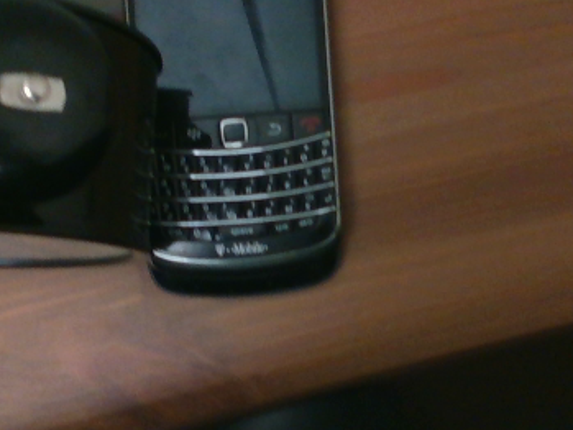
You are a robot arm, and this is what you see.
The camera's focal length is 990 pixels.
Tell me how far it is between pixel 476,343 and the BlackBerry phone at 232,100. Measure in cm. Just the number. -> 10.5
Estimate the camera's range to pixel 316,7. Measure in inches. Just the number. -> 11.5
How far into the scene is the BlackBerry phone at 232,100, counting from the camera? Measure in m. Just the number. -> 0.290
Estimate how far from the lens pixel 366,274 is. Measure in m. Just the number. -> 0.303
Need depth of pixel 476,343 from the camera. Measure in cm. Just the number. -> 30.3
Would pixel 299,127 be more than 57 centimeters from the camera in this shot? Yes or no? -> No.
